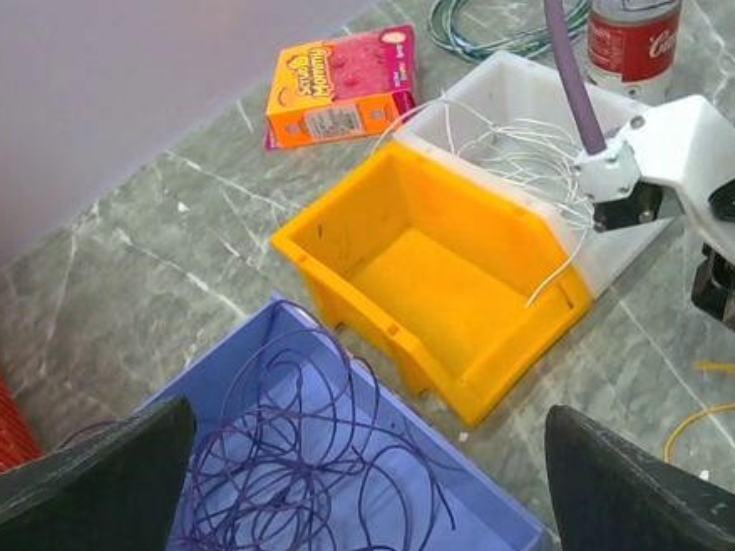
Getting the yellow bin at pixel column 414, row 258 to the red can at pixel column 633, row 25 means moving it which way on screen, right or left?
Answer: right
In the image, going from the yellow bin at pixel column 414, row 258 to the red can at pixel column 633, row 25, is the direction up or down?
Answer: up
